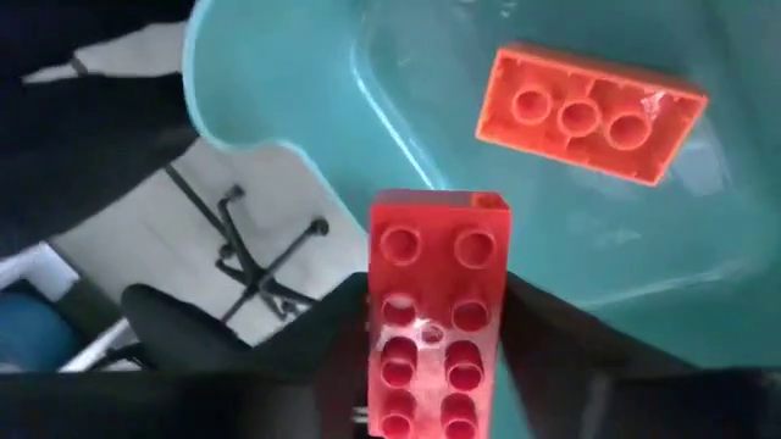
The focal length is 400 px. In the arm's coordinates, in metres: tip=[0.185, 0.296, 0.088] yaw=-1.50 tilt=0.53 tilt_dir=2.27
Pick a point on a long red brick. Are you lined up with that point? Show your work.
Long red brick: pixel (433, 322)
Going straight down, the gripper lands at: (437, 286)
Offset right in the image ≈ 0.005 m
Offset up in the image ≈ 0.007 m (measured in the arm's xy plane; from this camera angle, the point appears below the landing spot)
Image right, in the arm's axes = (cos(yaw), sin(yaw)) = (cos(-1.50), sin(-1.50)) = (0.071, -0.997)
Image up, in the arm's axes = (-sin(yaw), cos(yaw)) = (0.997, 0.071)
Move = offset right × image right + offset up × image up = 0.005 × (0.071, -0.997) + 0.007 × (0.997, 0.071) = (0.007, -0.004) m
Goal = tip + move = (0.185, 0.296) + (0.007, -0.004) = (0.192, 0.292) m
Distance to move = √(0.007² + (-0.004)²) = 0.008 m
Lined up (within 0.02 m)? 0.008 < 0.02, so yes
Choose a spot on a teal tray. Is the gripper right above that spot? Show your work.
Teal tray: pixel (306, 85)
Going straight down, the gripper lands at: (437, 286)
Offset right in the image ≈ -0.080 m
Offset up in the image ≈ 0.026 m
Image right, in the arm's axes = (cos(yaw), sin(yaw)) = (cos(-1.50), sin(-1.50)) = (0.071, -0.997)
Image up, in the arm's axes = (-sin(yaw), cos(yaw)) = (0.997, 0.071)
Move = offset right × image right + offset up × image up = -0.080 × (0.071, -0.997) + 0.026 × (0.997, 0.071) = (0.020, 0.082) m
Goal = tip + move = (0.185, 0.296) + (0.020, 0.082) = (0.205, 0.378) m
Distance to move = √(0.020² + 0.082²) = 0.084 m
Lined up (within 0.02 m)? 0.084 ≥ 0.02, so no
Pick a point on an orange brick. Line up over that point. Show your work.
Orange brick: pixel (592, 112)
Going straight down, the gripper lands at: (437, 286)
Offset right in the image ≈ 0.027 m
Offset up in the image ≈ 0.032 m
Image right, in the arm's axes = (cos(yaw), sin(yaw)) = (cos(-1.50), sin(-1.50)) = (0.071, -0.997)
Image up, in the arm's axes = (-sin(yaw), cos(yaw)) = (0.997, 0.071)
Move = offset right × image right + offset up × image up = 0.027 × (0.071, -0.997) + 0.032 × (0.997, 0.071) = (0.034, -0.025) m
Goal = tip + move = (0.185, 0.296) + (0.034, -0.025) = (0.219, 0.271) m
Distance to move = √(0.034² + (-0.025)²) = 0.042 m
Lined up before the move (within 0.02 m)? 0.042 ≥ 0.02, so no
